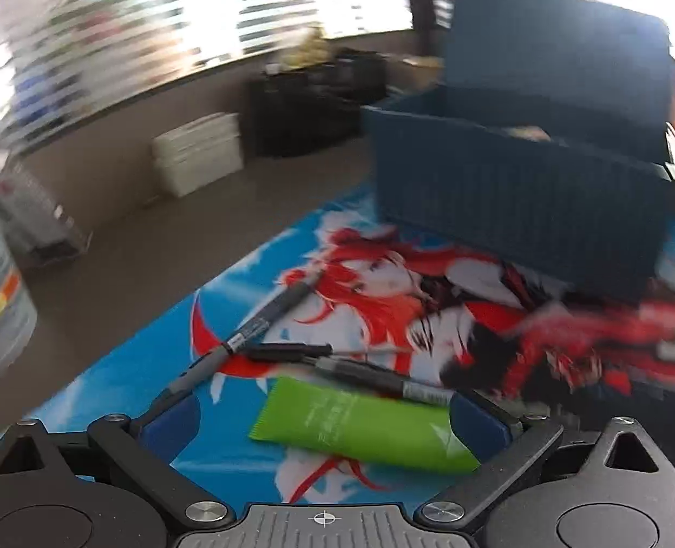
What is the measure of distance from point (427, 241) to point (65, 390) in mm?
279

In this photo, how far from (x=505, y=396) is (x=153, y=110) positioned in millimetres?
472

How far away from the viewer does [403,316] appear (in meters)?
0.23

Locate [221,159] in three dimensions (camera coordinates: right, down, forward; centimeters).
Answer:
(-14.0, -14.0, 46.3)

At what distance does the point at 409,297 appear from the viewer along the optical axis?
0.25 m

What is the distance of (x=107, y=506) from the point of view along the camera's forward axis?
5.1 centimetres

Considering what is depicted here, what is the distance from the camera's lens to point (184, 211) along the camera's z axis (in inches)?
16.05

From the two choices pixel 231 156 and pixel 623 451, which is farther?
pixel 231 156

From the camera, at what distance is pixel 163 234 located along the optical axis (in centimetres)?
37.2

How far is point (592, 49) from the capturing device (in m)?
0.23

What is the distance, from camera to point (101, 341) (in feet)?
0.83

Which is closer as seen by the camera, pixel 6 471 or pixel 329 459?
pixel 6 471

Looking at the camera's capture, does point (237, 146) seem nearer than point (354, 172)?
No

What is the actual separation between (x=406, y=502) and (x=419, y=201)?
207 millimetres

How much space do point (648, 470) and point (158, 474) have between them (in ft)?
0.35

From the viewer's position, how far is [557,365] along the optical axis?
18.7 cm

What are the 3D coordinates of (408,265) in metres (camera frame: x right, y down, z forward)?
(0.049, -0.006, 0.274)

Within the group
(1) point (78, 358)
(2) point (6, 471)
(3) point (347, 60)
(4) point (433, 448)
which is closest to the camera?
(2) point (6, 471)

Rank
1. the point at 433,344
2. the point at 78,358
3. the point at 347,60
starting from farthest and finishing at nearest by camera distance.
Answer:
1. the point at 347,60
2. the point at 78,358
3. the point at 433,344

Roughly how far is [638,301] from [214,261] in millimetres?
312

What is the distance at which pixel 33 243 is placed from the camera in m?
0.34

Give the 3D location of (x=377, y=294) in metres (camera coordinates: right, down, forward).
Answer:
(0.025, 0.013, 0.254)

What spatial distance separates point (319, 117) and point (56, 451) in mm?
478
